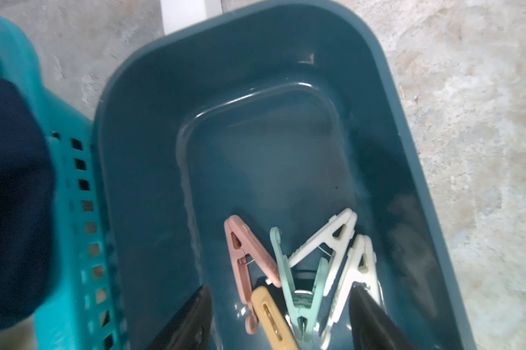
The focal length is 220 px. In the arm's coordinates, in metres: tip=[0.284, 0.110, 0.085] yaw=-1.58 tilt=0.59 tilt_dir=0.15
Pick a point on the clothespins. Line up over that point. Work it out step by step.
Clothespins: at (285, 272)
Going straight down, the gripper lands at: (295, 260)
Offset right in the picture ~ -0.007 m
Offset up in the picture ~ -0.007 m
Picture right, in the arm's axes = (cos(yaw), sin(yaw)) = (cos(-1.58), sin(-1.58)) = (-0.009, -1.000)
Picture up, in the arm's axes = (-sin(yaw), cos(yaw)) = (1.000, -0.009)
Move = offset right * picture right + offset up * picture up = -0.007 * (-0.009, -1.000) + (-0.007) * (1.000, -0.009) = (-0.007, 0.007) m
Goal = tip + move = (0.284, 0.110) + (-0.007, 0.007) = (0.277, 0.117) m
Length of the move = sqrt((-0.007)**2 + 0.007**2) = 0.010 m
Lined up before the move (within 0.02 m)? 0.010 < 0.02, so yes
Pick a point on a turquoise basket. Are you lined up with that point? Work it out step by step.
Turquoise basket: at (71, 249)
Going straight down, the gripper lands at: (295, 260)
Offset right in the picture ~ -0.088 m
Offset up in the picture ~ 0.020 m
Picture right, in the arm's axes = (cos(yaw), sin(yaw)) = (cos(-1.58), sin(-1.58)) = (-0.009, -1.000)
Picture up, in the arm's axes = (-sin(yaw), cos(yaw)) = (1.000, -0.009)
Move = offset right * picture right + offset up * picture up = -0.088 * (-0.009, -1.000) + 0.020 * (1.000, -0.009) = (0.021, 0.088) m
Goal = tip + move = (0.284, 0.110) + (0.021, 0.088) = (0.305, 0.198) m
Length of the move = sqrt(0.021**2 + 0.088**2) = 0.090 m
Lined up (within 0.02 m)? 0.090 >= 0.02, so no
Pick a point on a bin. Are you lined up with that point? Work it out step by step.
Bin: at (257, 63)
Going straight down, the gripper lands at: (295, 260)
Offset right in the picture ~ -0.027 m
Offset up in the picture ~ 0.132 m
Picture right, in the arm's axes = (cos(yaw), sin(yaw)) = (cos(-1.58), sin(-1.58)) = (-0.009, -1.000)
Picture up, in the arm's axes = (-sin(yaw), cos(yaw)) = (1.000, -0.009)
Move = offset right * picture right + offset up * picture up = -0.027 * (-0.009, -1.000) + 0.132 * (1.000, -0.009) = (0.132, 0.026) m
Goal = tip + move = (0.284, 0.110) + (0.132, 0.026) = (0.416, 0.136) m
Length of the move = sqrt(0.132**2 + 0.026**2) = 0.135 m
Lined up (within 0.02 m)? 0.135 >= 0.02, so no
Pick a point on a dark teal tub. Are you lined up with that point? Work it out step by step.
Dark teal tub: at (149, 114)
Going straight down, the gripper lands at: (295, 260)
Offset right in the picture ~ -0.101 m
Offset up in the picture ~ 0.095 m
Picture right, in the arm's axes = (cos(yaw), sin(yaw)) = (cos(-1.58), sin(-1.58)) = (-0.009, -1.000)
Picture up, in the arm's axes = (-sin(yaw), cos(yaw)) = (1.000, -0.009)
Move = offset right * picture right + offset up * picture up = -0.101 * (-0.009, -1.000) + 0.095 * (1.000, -0.009) = (0.096, 0.100) m
Goal = tip + move = (0.284, 0.110) + (0.096, 0.100) = (0.380, 0.210) m
Length of the move = sqrt(0.096**2 + 0.100**2) = 0.139 m
Lined up (within 0.02 m)? 0.139 >= 0.02, so no
